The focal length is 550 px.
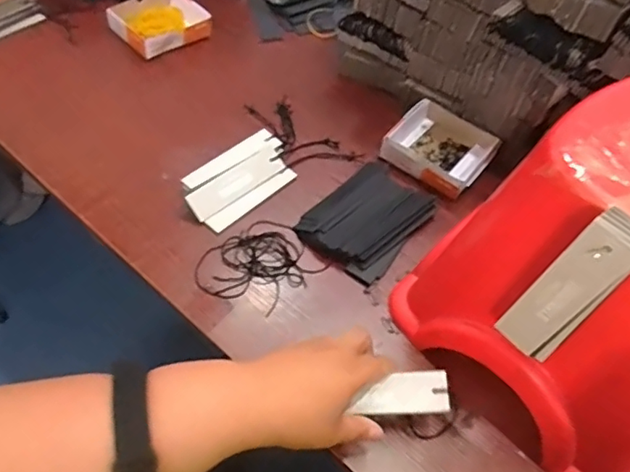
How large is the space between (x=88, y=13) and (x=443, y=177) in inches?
22.42

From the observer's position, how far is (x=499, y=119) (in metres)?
0.68

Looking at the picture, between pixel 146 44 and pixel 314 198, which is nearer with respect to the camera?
pixel 314 198

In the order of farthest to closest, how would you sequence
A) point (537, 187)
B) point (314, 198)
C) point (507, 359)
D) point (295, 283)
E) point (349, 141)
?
point (349, 141)
point (314, 198)
point (295, 283)
point (507, 359)
point (537, 187)

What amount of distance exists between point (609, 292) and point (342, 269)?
26.1 centimetres

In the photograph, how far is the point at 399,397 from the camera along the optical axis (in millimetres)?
459

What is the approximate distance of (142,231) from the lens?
0.58 meters

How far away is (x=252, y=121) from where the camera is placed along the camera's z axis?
71.6cm

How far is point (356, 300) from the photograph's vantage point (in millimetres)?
566

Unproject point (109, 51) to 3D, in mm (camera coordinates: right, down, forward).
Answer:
(-287, -257, 760)

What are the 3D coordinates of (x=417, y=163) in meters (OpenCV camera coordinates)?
(0.121, -0.086, 0.675)

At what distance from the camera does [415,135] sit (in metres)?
0.72

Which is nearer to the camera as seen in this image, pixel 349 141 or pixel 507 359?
pixel 507 359

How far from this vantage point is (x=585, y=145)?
401 mm

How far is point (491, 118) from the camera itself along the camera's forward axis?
685 millimetres

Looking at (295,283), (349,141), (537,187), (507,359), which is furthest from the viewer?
(349,141)

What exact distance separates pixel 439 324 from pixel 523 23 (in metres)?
0.33

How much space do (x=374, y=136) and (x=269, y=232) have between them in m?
0.22

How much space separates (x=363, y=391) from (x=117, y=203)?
0.34 m

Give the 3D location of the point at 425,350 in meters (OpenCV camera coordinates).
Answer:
(0.106, 0.111, 0.539)

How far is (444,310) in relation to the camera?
0.51 m

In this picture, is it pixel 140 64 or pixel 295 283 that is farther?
pixel 140 64

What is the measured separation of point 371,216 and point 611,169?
26.1 cm
